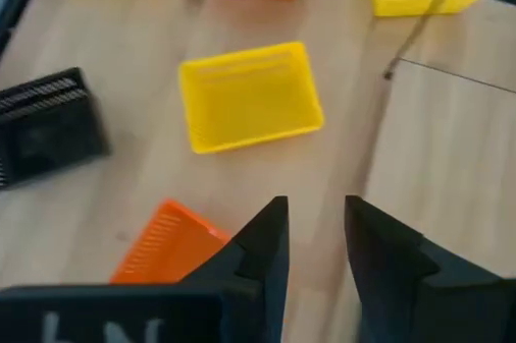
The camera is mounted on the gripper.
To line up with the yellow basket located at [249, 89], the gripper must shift left.
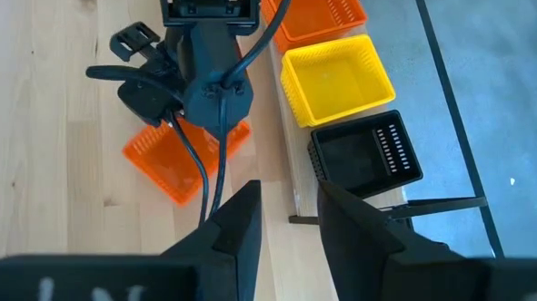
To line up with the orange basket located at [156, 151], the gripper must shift left.
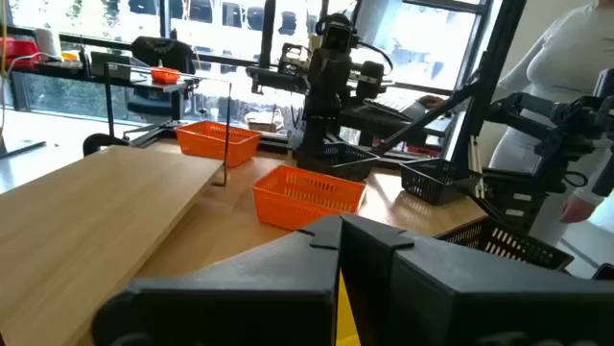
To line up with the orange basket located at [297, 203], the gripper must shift left.
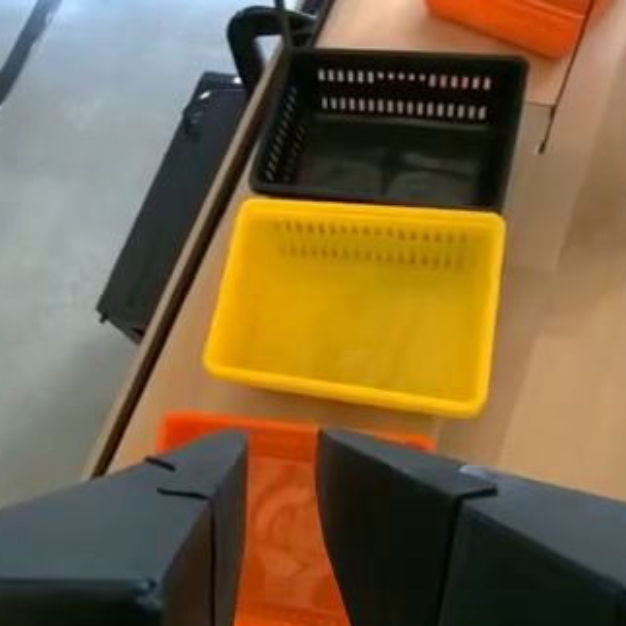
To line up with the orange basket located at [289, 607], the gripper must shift right.
